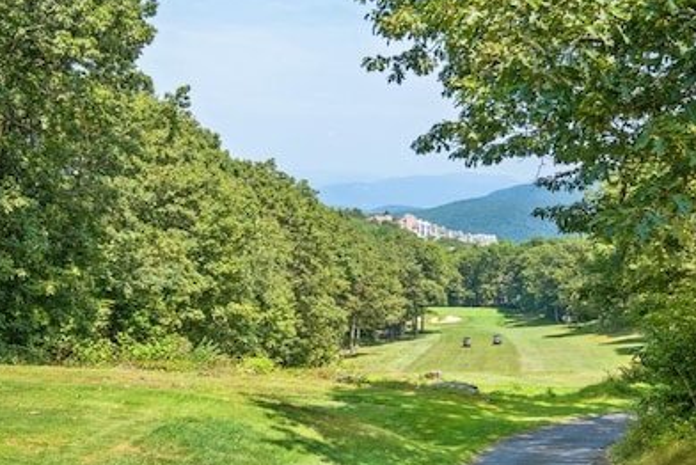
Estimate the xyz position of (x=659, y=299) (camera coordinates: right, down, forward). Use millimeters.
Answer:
(6675, 1457, 17063)

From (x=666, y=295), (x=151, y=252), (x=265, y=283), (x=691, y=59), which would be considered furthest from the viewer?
(x=265, y=283)

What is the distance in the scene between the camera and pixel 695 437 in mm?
14072

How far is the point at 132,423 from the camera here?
18.4 m

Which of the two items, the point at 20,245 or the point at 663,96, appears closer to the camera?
the point at 663,96

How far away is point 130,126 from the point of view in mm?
36818

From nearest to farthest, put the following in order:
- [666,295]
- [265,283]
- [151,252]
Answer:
[666,295] → [151,252] → [265,283]

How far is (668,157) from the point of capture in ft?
27.8

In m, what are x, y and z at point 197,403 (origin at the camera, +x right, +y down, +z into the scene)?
(-4.22, 4.82, 21.30)

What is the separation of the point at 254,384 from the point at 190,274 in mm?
18440

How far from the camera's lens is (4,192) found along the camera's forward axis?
25.8 meters

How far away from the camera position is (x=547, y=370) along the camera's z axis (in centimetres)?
7095

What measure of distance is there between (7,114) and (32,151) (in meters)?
1.74

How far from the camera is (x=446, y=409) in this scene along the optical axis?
3066 centimetres

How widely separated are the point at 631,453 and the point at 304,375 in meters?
22.9

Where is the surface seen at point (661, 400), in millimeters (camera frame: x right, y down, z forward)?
(5937, 3207, 14951)

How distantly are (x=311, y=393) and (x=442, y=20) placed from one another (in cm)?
2121

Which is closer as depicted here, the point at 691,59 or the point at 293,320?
the point at 691,59

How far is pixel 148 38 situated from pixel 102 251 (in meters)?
10.1

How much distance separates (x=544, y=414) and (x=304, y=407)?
15.6 metres

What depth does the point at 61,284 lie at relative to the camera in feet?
103

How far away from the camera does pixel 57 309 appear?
3467cm

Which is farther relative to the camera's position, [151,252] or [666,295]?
[151,252]
